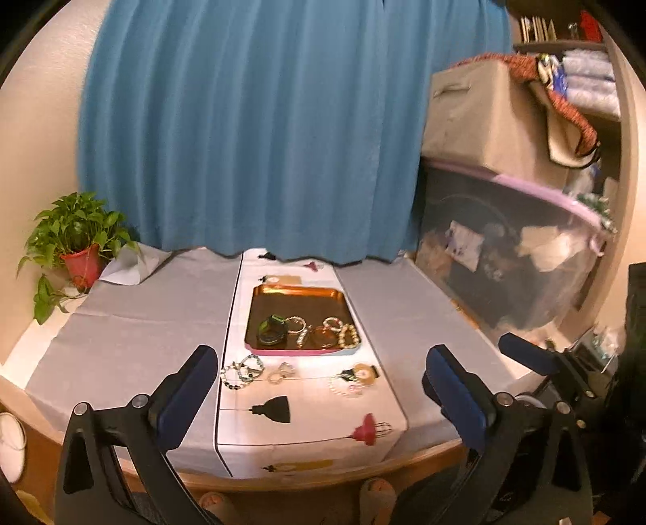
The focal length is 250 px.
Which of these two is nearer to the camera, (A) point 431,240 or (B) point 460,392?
(B) point 460,392

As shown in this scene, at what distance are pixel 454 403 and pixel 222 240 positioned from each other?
85.0cm

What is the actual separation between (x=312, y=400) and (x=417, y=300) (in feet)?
1.59

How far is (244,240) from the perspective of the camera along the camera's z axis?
0.86m

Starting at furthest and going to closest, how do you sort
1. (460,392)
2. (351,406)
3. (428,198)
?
(428,198), (351,406), (460,392)

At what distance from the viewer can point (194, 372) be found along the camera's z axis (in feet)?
0.29

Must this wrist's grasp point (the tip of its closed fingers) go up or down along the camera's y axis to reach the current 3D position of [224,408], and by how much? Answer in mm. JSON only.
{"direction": "down", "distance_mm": 195}

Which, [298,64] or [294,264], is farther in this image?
[294,264]

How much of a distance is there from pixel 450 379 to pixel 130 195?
0.96m

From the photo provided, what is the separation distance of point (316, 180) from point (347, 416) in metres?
0.67

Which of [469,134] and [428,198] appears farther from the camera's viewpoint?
[428,198]

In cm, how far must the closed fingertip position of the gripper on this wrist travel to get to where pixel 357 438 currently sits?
32.6

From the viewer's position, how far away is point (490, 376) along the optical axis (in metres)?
0.46

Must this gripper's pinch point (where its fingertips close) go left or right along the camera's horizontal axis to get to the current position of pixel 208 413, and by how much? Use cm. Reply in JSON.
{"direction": "left", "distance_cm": 18.8}

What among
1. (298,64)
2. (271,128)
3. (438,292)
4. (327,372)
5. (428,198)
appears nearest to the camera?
(327,372)

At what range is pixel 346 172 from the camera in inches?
28.96

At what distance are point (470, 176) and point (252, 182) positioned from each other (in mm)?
705

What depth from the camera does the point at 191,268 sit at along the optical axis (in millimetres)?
763

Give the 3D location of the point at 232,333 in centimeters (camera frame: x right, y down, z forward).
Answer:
(-19.9, 13.6, 52.8)

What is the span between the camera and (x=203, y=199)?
77.0 centimetres

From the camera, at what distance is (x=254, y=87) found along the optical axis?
1.971 feet

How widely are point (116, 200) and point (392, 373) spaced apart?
3.280ft

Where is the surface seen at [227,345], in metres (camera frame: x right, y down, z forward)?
(-0.199, 0.154, 0.493)

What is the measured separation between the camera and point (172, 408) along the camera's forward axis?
68mm

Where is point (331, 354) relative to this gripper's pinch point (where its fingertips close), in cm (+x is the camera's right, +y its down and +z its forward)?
(2.3, 13.6, 37.7)

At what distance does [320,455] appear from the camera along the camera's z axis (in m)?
0.34

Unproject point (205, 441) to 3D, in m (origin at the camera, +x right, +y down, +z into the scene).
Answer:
(-0.179, 0.261, 0.293)
